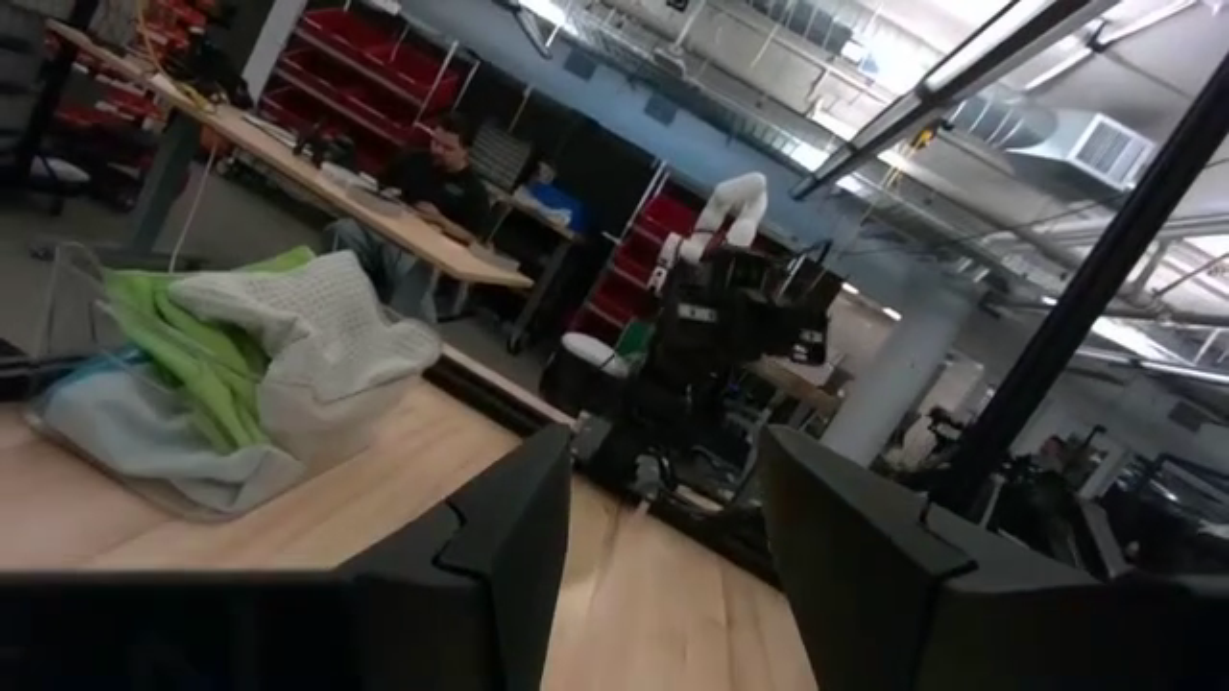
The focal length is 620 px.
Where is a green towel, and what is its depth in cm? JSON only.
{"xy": [216, 377], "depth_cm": 40.3}
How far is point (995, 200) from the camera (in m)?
4.477
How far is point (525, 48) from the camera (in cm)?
473.3
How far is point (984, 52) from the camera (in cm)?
247.7
